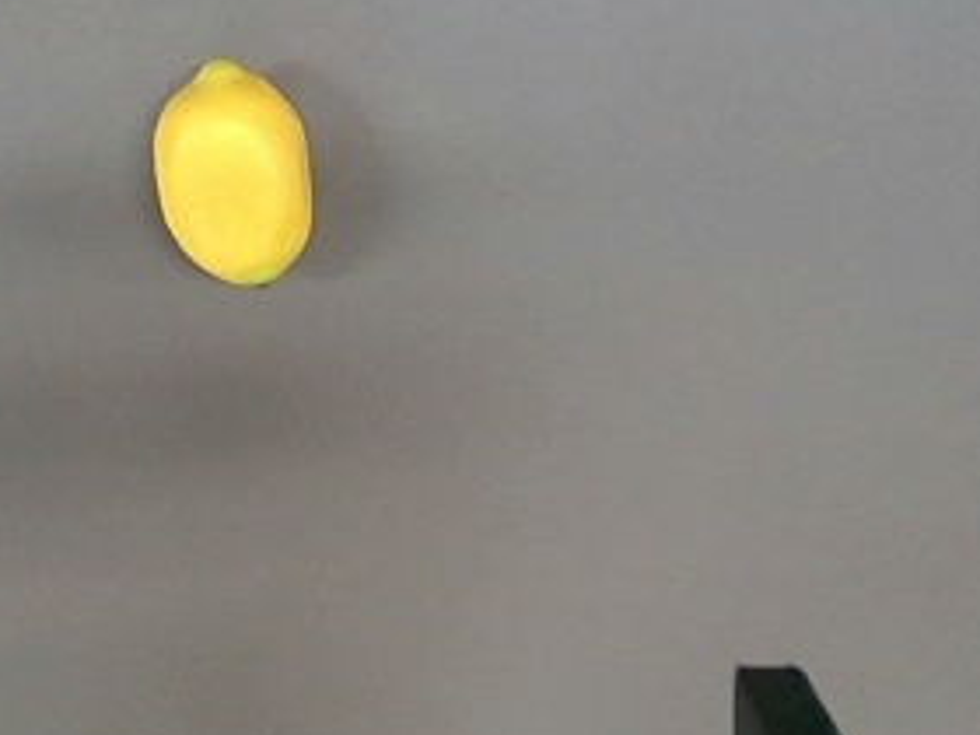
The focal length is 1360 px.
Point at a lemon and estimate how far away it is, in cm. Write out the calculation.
Position in the image: (225, 141)
Opposite edges: (232, 61), (232, 281)
Size in pixels = 281 - 61 = 220 px
Physical size ≈ 8.7 cm
Depth = focal length × physical size / size in pixels = 1360 × 8.7 / 220 = 53.8 cm
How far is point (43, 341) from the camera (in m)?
0.596
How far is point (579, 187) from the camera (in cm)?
57.7
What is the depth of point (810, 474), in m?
0.597
